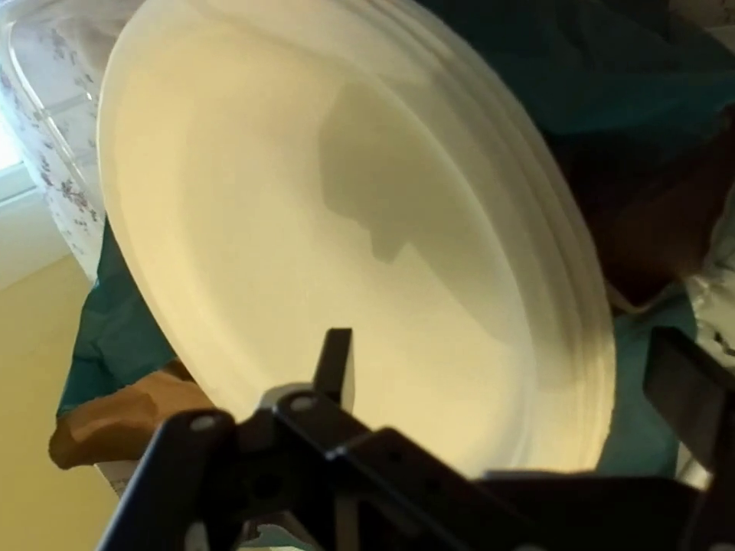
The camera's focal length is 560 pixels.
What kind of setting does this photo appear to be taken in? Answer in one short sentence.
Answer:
It appears to be indoors, with a pale yellow surface at the left edge.
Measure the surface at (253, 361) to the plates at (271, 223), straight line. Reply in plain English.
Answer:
From the surface at (253, 361) to the plates at (271, 223) it is 3.8 inches.
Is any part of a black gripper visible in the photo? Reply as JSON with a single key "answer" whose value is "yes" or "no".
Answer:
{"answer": "yes"}
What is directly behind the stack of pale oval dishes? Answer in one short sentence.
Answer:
Crumpled teal and brown material is behind the stack.
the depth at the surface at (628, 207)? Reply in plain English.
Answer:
The image puts the surface at (628, 207) at a depth of 6.2 inches.
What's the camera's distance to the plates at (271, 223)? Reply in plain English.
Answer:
Measured from the camera, the plates at (271, 223) are 10.2 inches away.
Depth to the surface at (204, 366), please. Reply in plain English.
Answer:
From the viewpoint of this photo, the surface at (204, 366) is 13.1 inches away.
